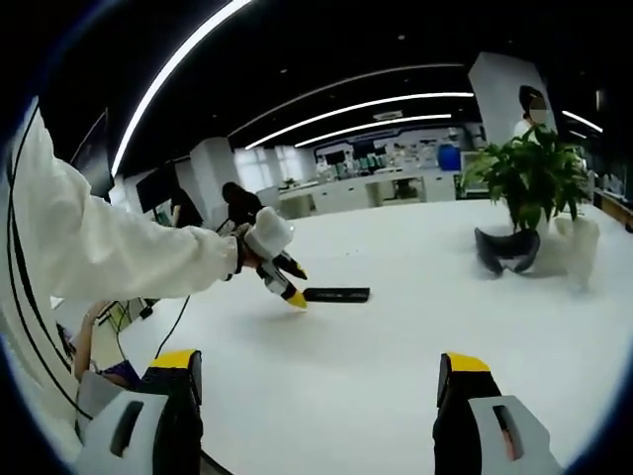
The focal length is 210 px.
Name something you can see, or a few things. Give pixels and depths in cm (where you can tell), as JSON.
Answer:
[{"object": "white sleeve", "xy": [109, 246]}, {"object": "plant", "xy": [529, 178]}, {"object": "remote", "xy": [336, 294], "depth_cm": 42.8}]

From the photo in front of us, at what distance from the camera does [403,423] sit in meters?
0.17

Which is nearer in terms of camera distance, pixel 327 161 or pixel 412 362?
pixel 412 362

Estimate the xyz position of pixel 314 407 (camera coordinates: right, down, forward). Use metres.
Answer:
(-0.006, 0.197, 0.218)

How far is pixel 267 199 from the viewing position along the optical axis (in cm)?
235.1

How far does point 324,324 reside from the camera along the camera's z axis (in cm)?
37.0

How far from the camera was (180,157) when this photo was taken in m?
3.37

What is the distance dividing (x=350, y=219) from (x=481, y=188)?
80.55 inches

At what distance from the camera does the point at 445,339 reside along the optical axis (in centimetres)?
25.4

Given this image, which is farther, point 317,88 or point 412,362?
point 317,88

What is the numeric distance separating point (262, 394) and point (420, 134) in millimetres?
5365

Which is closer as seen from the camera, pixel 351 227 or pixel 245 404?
pixel 245 404

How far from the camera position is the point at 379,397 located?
209mm

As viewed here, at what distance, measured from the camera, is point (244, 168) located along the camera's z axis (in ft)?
13.84

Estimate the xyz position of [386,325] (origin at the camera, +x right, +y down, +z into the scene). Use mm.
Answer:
(114, 119, 326)

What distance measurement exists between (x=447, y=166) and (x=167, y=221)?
3.29 m

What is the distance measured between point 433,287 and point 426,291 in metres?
0.02

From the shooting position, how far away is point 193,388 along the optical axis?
0.227 ft
